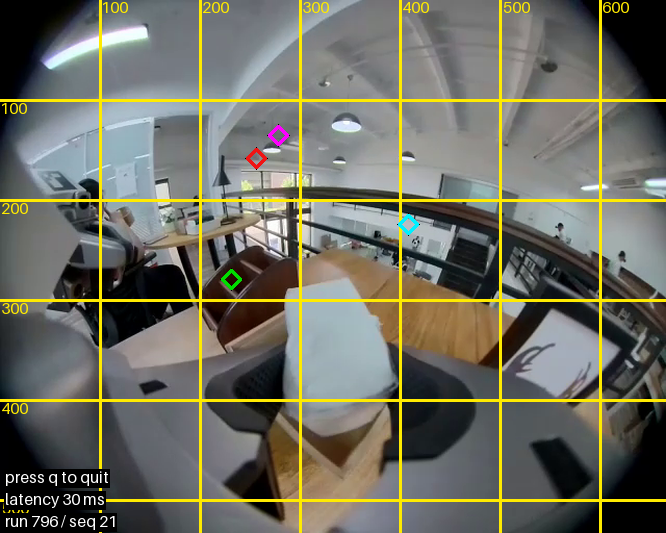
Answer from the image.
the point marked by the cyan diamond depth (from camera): 19.0 ft
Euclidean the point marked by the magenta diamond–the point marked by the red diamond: 3.7 ft
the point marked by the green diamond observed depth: 0.8 ft
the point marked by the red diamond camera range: 14.7 ft
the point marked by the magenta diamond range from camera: 14.3 ft
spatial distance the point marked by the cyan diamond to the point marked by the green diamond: 21.6 ft
